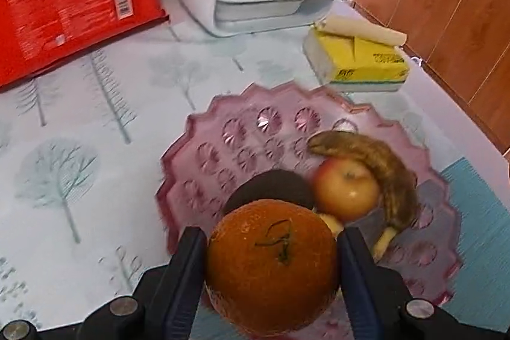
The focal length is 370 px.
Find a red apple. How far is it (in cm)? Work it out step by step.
Position in the image: (346, 191)
Opposite edges: (314, 175), (377, 204)
Span in the image = √((377 - 314)² + (204 - 175)²) = 69 px
True span ≈ 6.7 cm
Distance = focal length · true span / span in the image = 370 · 6.7 / 69 = 35.9 cm
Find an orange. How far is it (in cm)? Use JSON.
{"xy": [273, 267], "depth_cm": 9.9}
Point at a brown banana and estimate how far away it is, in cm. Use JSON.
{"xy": [396, 182], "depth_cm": 34.4}
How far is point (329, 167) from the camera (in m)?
0.34
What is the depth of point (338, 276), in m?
0.11
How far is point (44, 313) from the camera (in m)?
0.25
